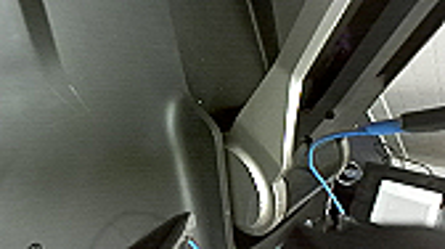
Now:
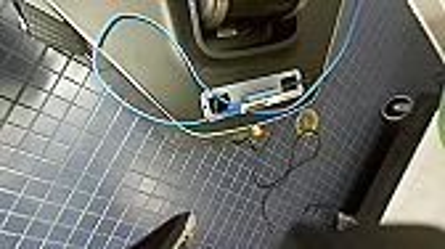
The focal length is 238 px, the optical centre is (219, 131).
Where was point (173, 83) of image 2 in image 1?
out of view
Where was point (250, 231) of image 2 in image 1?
out of view
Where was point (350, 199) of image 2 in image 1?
out of view
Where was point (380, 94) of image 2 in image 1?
hidden
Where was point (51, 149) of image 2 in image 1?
out of view
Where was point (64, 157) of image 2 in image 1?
out of view
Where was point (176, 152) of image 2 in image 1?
out of view
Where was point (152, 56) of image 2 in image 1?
out of view
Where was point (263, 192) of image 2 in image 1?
out of view
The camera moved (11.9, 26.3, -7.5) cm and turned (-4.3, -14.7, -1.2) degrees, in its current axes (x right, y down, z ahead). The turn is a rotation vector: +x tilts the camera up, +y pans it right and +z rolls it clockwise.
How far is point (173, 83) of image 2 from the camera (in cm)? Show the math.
Same point in image 1: out of view, so can't triangulate
Estimated depth ≈ 38.2 cm
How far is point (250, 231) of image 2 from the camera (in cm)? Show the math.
Same point in image 1: out of view, so can't triangulate
Estimated depth ≈ 94.6 cm
